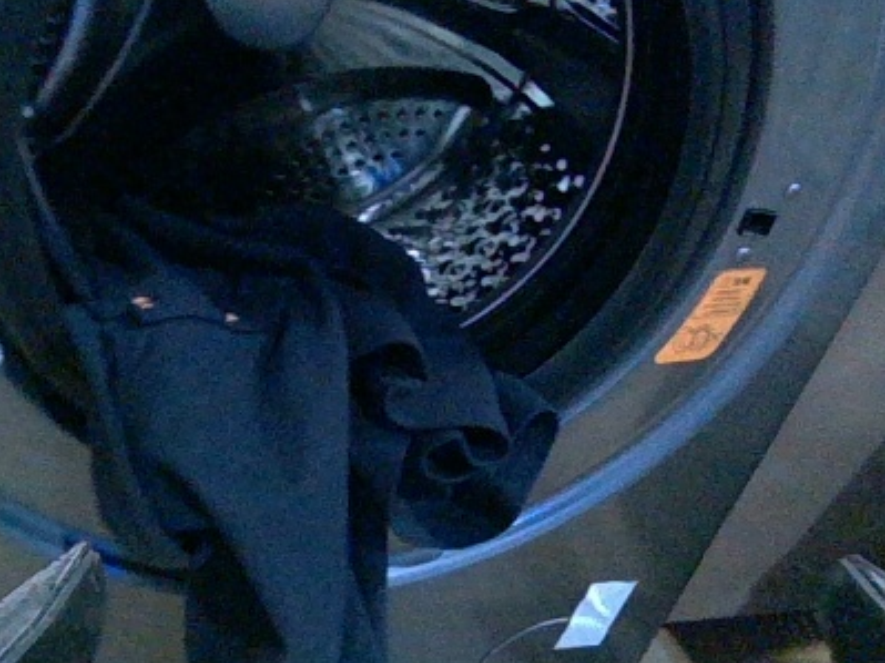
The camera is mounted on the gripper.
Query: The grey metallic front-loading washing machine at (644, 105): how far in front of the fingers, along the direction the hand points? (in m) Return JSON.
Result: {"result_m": 0.382}
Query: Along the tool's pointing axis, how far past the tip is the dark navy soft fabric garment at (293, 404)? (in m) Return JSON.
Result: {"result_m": 0.255}
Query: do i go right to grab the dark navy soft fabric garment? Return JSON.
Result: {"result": false}
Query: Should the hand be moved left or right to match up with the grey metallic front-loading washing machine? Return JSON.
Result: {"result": "right"}
